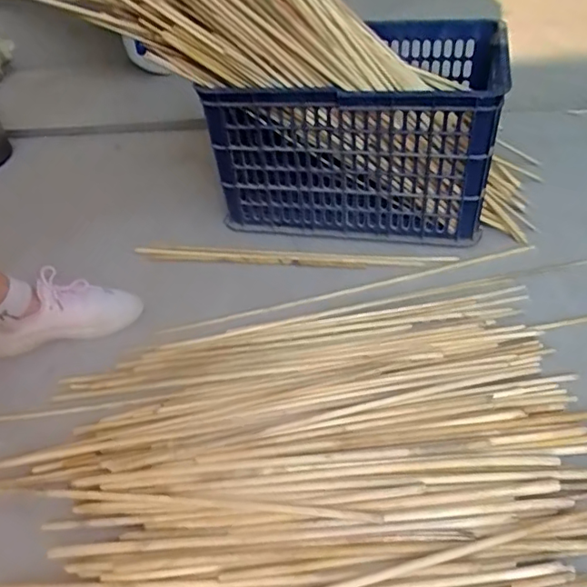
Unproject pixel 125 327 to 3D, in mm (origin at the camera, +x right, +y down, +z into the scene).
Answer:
(-265, 54, 872)

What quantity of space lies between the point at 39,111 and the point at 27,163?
16.99 inches

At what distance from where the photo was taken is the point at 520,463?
2.126 ft

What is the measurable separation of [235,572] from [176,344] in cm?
36.1

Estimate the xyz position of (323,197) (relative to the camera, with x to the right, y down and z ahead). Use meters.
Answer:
(0.053, -0.171, 0.987)

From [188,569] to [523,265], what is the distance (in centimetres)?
68.2

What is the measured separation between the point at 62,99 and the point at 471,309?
1452 millimetres

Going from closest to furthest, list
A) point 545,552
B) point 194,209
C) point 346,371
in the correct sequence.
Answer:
point 545,552 < point 346,371 < point 194,209

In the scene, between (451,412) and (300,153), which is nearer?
(451,412)

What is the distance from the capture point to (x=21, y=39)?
1650 mm

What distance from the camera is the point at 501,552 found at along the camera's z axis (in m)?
0.575

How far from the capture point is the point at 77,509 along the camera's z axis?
0.665 metres

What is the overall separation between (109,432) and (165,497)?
0.445ft

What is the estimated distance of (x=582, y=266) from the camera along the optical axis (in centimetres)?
90.1

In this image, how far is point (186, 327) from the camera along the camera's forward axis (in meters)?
0.882

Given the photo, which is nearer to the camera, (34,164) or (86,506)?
(86,506)

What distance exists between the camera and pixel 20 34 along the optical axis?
164.8cm

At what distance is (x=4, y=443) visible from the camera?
0.763 meters

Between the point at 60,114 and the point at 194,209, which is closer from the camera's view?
the point at 194,209

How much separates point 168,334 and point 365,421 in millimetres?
346

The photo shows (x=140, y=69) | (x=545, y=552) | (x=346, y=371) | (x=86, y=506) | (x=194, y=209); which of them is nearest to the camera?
(x=545, y=552)

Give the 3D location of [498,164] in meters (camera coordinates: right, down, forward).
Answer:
(0.402, -0.252, 1.084)

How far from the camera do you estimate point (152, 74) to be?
1.624 meters
